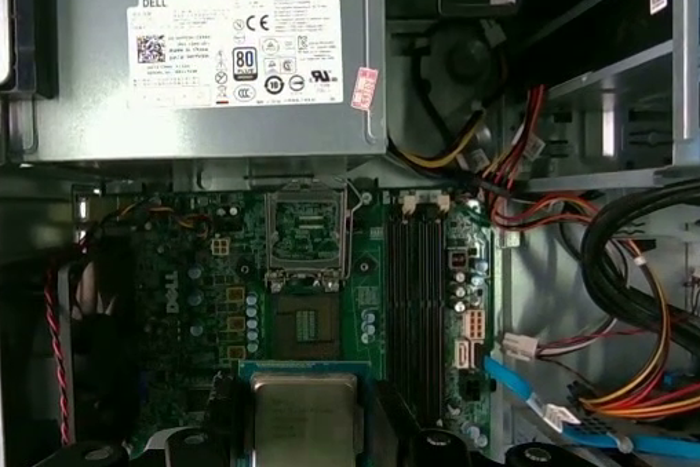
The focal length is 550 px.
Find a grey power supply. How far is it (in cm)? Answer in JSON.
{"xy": [204, 65], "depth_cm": 19.9}
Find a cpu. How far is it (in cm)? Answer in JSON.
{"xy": [302, 424], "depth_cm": 15.5}
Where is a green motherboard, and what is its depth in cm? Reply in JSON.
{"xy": [190, 299], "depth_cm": 33.9}
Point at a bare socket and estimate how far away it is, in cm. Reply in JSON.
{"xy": [307, 329], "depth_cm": 34.5}
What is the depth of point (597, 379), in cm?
36.5
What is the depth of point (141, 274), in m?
0.35
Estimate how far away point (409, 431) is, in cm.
12.1
